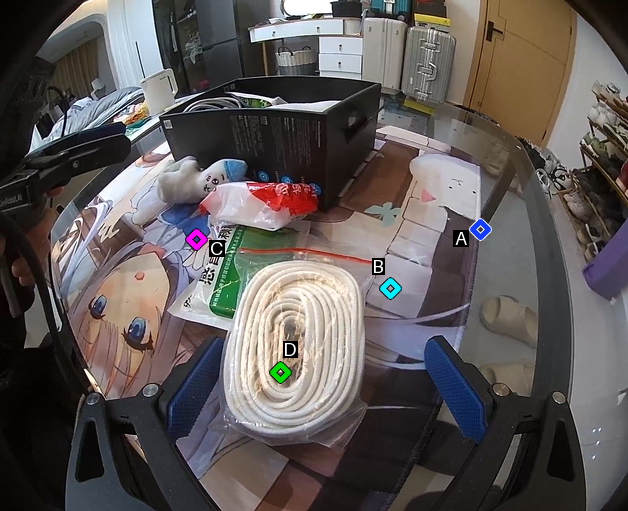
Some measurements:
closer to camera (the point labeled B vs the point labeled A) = point labeled B
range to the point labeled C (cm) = 15.8
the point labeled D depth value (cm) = 9.0
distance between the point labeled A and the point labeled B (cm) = 10.3
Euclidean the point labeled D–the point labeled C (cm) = 12.2
